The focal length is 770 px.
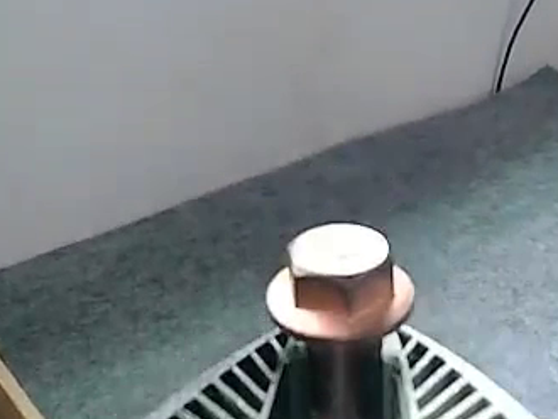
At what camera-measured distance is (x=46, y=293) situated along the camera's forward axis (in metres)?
0.415

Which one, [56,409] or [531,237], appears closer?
[56,409]

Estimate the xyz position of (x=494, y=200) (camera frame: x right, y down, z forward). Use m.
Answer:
(0.148, -0.006, 0.515)

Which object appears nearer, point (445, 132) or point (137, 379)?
point (137, 379)

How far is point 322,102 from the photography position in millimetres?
558

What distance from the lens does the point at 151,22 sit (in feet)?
1.487

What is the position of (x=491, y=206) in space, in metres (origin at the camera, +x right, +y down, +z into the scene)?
(0.143, -0.002, 0.507)

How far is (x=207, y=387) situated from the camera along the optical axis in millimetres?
112

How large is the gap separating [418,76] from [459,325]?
10.02 inches

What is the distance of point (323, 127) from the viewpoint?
570 millimetres

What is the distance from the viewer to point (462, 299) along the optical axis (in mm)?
430

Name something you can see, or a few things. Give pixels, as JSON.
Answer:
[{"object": "copper bolt", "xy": [342, 313]}]

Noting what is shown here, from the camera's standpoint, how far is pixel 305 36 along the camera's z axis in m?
0.520

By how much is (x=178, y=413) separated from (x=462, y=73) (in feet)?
1.875

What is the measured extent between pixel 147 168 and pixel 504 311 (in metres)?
0.238

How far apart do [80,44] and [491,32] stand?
1.156ft

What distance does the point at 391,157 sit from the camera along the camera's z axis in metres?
0.553
